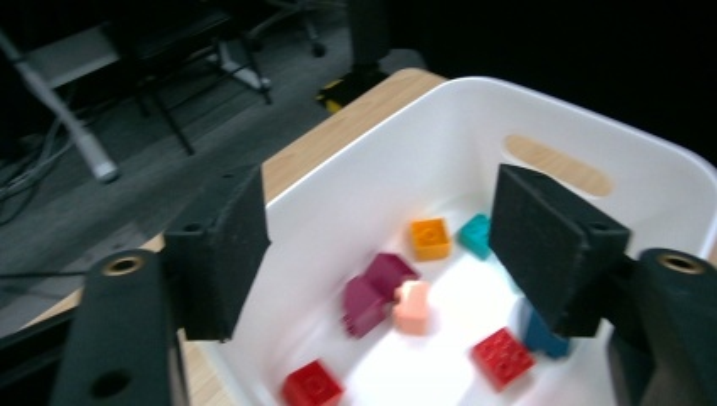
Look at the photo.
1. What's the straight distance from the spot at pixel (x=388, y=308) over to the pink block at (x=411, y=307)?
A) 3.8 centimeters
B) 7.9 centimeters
A
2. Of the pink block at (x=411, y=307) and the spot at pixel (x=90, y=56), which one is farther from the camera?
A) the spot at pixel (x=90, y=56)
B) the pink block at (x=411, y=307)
A
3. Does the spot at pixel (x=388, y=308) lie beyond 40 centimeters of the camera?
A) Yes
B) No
B
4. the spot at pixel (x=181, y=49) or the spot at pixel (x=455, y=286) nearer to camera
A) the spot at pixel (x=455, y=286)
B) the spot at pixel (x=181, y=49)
A
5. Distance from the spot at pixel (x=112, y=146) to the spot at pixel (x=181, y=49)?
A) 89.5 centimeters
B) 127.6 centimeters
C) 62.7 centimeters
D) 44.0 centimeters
C
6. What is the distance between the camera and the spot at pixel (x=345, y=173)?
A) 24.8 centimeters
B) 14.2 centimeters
A
